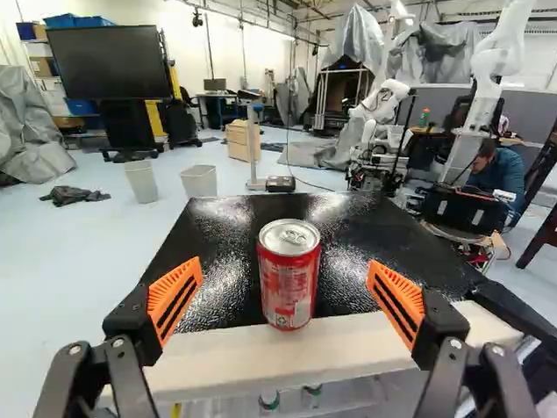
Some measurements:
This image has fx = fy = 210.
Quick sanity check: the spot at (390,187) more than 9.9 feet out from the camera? no
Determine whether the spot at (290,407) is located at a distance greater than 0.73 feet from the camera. yes
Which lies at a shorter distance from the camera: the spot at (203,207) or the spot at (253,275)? the spot at (253,275)
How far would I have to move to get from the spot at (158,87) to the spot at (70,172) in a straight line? 6 feet
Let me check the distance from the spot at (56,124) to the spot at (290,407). 20 feet
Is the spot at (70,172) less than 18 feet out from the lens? yes
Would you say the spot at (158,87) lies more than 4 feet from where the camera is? yes
